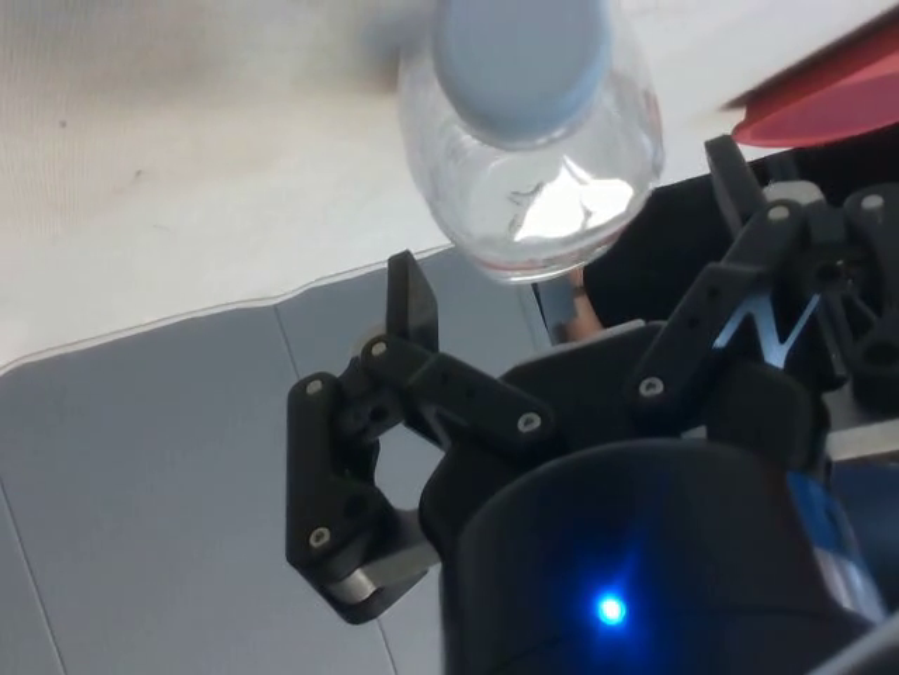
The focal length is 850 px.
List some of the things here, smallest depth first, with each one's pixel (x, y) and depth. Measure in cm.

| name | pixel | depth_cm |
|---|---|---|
| clear bottle | [533, 132] | 15.5 |
| red plastic object | [853, 90] | 48.1 |

